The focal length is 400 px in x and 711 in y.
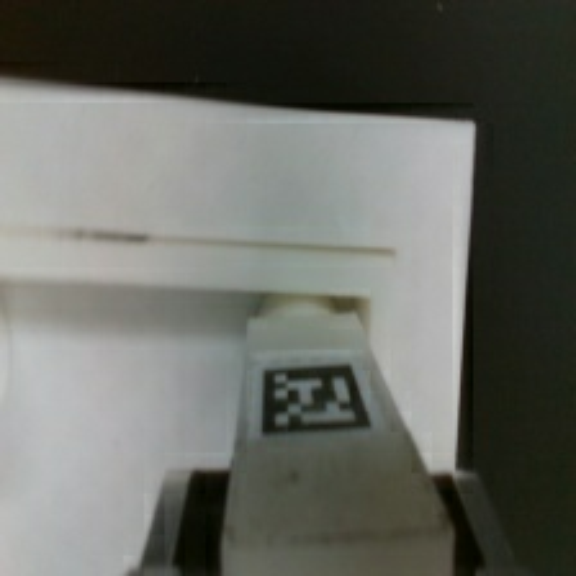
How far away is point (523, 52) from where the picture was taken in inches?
5.38

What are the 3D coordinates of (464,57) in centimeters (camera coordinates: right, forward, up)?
(5.7, 13.6, 4.2)

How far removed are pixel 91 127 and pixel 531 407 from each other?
0.511 feet

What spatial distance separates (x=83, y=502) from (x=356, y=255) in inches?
4.31

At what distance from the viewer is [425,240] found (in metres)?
0.11

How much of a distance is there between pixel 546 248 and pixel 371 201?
0.249 feet

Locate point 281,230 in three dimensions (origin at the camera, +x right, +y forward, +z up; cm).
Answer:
(-0.3, 11.2, 0.8)

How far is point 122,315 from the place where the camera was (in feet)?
0.45

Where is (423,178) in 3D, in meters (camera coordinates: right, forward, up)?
(0.036, 0.112, 0.016)

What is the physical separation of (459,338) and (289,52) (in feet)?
0.24

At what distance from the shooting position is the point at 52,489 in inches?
5.70

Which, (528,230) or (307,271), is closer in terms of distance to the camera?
(307,271)

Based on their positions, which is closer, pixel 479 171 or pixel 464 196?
pixel 464 196

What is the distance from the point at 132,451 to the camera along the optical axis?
0.14m

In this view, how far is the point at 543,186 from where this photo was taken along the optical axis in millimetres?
142

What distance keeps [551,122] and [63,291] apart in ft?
0.55

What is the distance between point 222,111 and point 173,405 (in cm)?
6.5

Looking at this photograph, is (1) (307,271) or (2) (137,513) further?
(2) (137,513)

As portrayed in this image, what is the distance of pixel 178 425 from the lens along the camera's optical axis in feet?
0.47

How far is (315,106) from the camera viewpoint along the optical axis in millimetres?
136

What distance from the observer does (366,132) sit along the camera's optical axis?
110 mm
